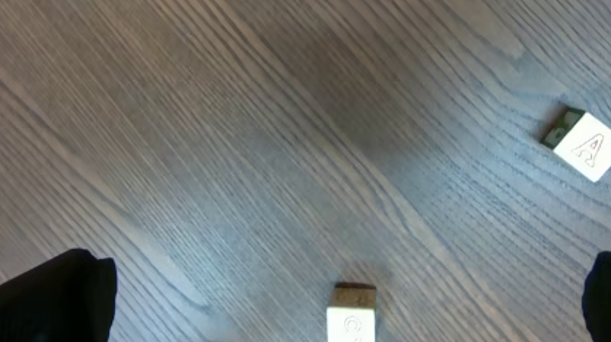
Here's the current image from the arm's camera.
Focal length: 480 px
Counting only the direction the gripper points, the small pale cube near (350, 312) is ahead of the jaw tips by 14.5 cm.
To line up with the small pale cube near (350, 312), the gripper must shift right.
